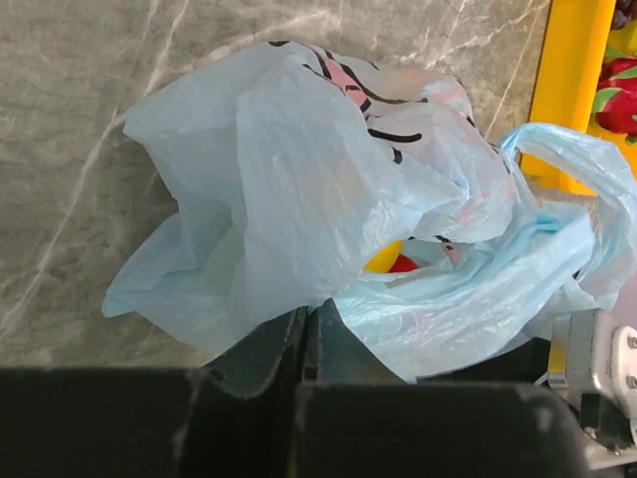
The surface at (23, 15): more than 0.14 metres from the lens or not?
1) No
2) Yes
2

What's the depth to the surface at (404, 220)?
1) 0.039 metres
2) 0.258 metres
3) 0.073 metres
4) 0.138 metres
4

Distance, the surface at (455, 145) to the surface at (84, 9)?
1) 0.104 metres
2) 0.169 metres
2

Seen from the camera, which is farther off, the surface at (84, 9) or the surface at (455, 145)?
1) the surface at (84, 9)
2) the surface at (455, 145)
1

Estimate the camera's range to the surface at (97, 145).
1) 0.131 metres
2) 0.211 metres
2

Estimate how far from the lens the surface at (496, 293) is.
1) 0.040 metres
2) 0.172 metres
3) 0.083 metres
2

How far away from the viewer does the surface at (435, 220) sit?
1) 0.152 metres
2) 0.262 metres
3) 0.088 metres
1

